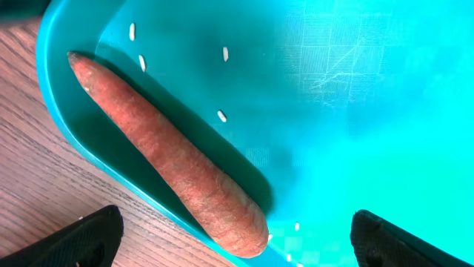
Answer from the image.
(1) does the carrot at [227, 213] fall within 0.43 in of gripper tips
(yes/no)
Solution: no
